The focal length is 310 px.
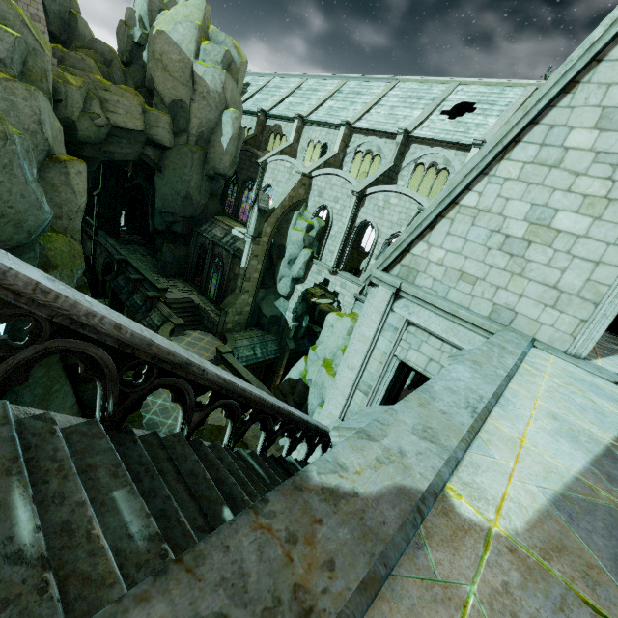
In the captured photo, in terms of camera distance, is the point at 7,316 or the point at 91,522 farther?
the point at 7,316

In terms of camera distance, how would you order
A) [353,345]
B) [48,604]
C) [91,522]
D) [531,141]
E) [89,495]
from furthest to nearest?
1. [353,345]
2. [531,141]
3. [89,495]
4. [91,522]
5. [48,604]

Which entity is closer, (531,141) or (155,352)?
(155,352)

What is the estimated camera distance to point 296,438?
22.2 feet

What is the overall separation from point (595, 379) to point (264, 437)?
219 inches

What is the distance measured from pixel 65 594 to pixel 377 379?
708 cm

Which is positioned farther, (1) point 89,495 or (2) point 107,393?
(2) point 107,393

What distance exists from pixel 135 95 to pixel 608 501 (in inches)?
1324

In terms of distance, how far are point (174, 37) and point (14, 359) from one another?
110ft

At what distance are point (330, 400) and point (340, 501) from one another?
26.1ft

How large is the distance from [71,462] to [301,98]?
39.7m

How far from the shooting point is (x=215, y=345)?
26797 mm

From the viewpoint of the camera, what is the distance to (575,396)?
3951 millimetres

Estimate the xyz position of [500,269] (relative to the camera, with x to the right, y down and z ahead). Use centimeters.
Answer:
(390, -80, 629)

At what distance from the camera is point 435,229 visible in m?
7.05

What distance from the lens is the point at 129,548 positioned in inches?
83.0

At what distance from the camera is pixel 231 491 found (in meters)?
3.67

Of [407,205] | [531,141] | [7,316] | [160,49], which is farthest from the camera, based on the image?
[160,49]

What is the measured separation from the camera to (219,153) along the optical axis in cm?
2803

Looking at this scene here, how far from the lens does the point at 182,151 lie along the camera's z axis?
2730 cm

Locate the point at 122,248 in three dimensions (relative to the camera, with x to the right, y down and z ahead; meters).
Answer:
(-21.05, -6.80, 34.81)

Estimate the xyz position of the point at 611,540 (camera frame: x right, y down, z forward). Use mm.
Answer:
(1818, 1389, 1855)

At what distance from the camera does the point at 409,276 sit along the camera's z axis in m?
7.53
